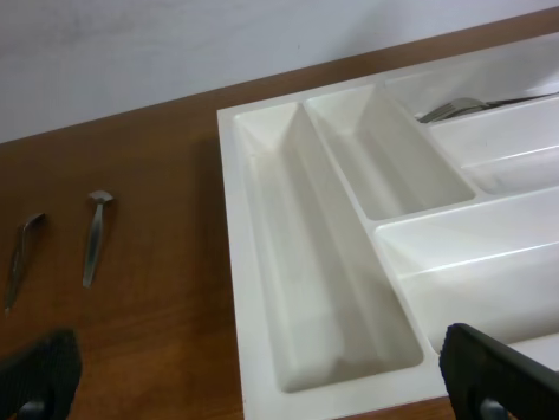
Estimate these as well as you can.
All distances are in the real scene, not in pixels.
**Question:** Distance between the spot at <59, 406> and the spot at <190, 329> please
**Answer:** 0.194 metres

**Question:** How far off is the spot at <190, 329> from whoever took this picture?
**Answer:** 0.274 metres

**Question:** Of the spot at <351, 228> and the spot at <59, 406>, is the latter farther from the camera?
**Answer:** nope

